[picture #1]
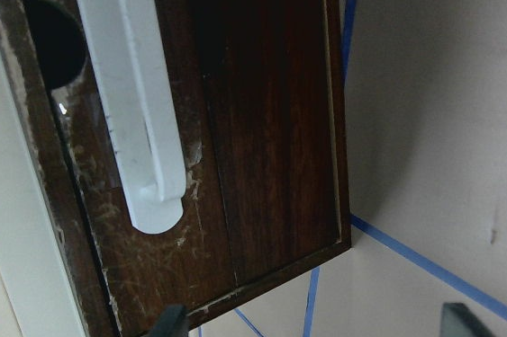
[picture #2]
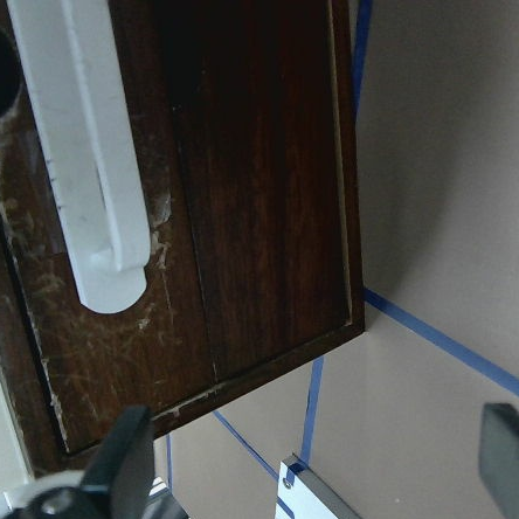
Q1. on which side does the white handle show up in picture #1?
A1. left

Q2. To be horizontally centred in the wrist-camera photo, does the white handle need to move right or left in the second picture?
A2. right

